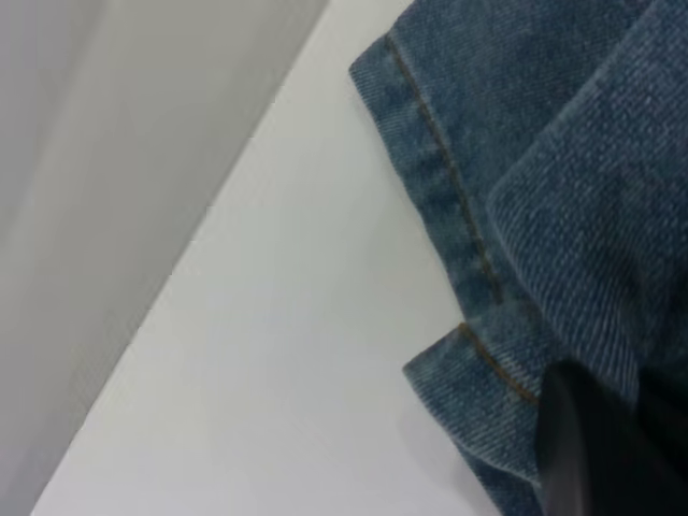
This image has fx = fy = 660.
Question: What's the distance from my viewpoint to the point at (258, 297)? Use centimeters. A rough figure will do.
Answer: 24

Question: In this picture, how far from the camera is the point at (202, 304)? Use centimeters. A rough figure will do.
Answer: 25

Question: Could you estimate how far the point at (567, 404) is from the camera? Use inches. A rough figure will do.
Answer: 4

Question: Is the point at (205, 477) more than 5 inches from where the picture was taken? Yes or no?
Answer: Yes.

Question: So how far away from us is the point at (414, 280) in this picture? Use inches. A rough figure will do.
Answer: 8

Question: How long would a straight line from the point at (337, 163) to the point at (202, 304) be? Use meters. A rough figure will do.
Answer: 0.08

